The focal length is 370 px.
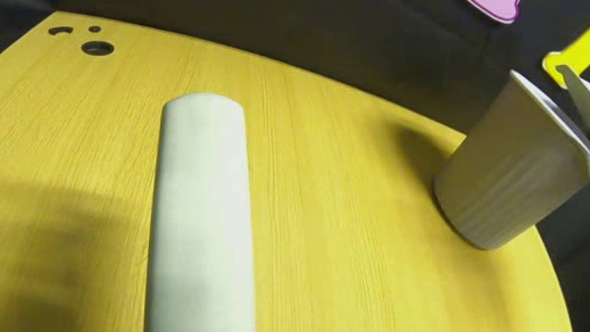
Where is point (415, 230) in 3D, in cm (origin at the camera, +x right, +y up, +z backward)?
(16.6, -9.2, -46.6)

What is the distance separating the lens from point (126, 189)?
310 mm

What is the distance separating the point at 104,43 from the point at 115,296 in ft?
1.471

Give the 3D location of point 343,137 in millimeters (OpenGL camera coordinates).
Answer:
(76, 50, -551)

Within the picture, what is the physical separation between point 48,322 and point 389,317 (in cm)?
31.8

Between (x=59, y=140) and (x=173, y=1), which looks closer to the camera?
(x=59, y=140)

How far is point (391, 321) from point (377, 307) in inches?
0.93

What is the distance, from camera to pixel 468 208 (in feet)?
1.663

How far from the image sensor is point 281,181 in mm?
415

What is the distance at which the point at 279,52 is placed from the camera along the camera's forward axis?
2.086 ft

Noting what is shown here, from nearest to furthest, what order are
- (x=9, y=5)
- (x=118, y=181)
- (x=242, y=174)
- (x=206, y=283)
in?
(x=206, y=283) → (x=242, y=174) → (x=118, y=181) → (x=9, y=5)

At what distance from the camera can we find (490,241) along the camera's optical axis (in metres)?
0.503

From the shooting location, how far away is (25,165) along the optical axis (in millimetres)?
273

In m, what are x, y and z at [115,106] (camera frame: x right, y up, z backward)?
(-0.208, 0.084, -0.387)

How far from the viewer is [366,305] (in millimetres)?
341

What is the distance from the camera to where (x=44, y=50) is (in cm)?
41.5

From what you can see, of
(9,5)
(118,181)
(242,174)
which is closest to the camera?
(242,174)

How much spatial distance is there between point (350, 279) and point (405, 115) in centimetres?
48.7

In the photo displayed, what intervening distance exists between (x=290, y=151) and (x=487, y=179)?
293mm

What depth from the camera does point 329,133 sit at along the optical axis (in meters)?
0.538

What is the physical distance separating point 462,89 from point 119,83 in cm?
64.0

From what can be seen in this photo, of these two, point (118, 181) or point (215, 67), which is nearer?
point (118, 181)
